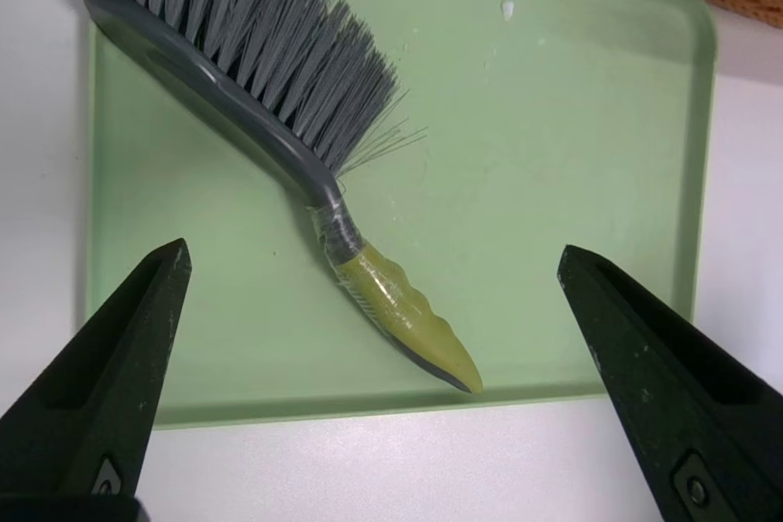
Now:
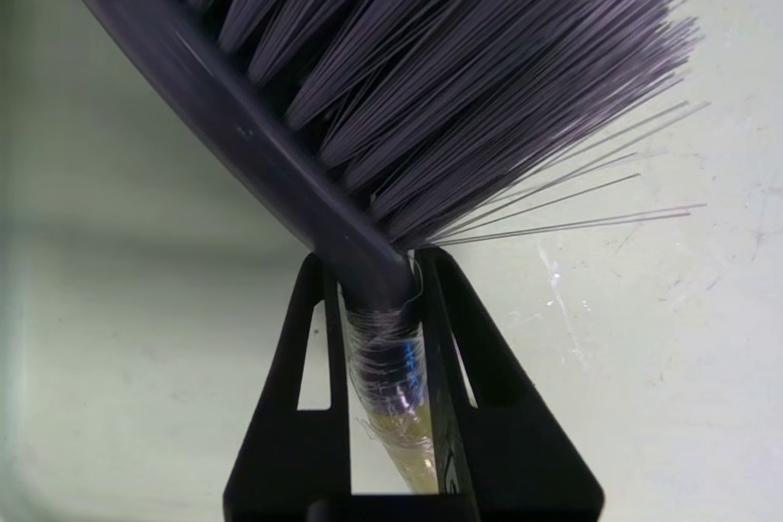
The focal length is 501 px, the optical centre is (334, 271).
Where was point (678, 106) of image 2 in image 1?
[425, 112]
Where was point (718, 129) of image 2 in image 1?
[446, 120]
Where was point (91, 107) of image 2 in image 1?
[141, 144]
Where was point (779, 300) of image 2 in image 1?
[509, 202]
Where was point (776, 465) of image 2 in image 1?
[548, 301]
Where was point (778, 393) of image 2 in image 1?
[531, 256]
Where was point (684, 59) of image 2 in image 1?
[419, 91]
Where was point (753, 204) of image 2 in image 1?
[477, 154]
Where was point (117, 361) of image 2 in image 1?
hidden
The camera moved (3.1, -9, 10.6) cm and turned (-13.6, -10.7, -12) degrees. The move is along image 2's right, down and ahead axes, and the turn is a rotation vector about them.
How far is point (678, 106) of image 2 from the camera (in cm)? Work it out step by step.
In image 1: (425, 112)
Lens distortion: small
Corrected for the turn = (425, 112) rotated by (13.6, 10.7, 12) degrees = (594, -9)
Shift in y = -9 − 106 = -115 px
Pixels from centre = -9 − 271 = -280 px
Depth = (focal length × move down − pixels from centre × move ahead) ÷ shift = (501 × (-9) − (-280) × 10.6) ÷ (-115) = (-4509 − (-2968)) ÷ (-115) = -1541 ÷ (-115) = 13.4 cm
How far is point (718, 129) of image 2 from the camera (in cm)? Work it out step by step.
In image 1: (446, 120)
Lens distortion: small
Corrected for the turn = (446, 120) rotated by (13.6, 10.7, 12) degrees = (617, 5)
Shift in y = 5 − 129 = -124 px
Pixels from centre = 5 − 271 = -266 px
Depth = (focal length × move down − pixels from centre × move ahead) ÷ shift = (501 × (-9) − (-266) × 10.6) ÷ (-124) = (-4509 − (-2819.6)) ÷ (-124) = -1689.4 ÷ (-124) = 13.6 cm
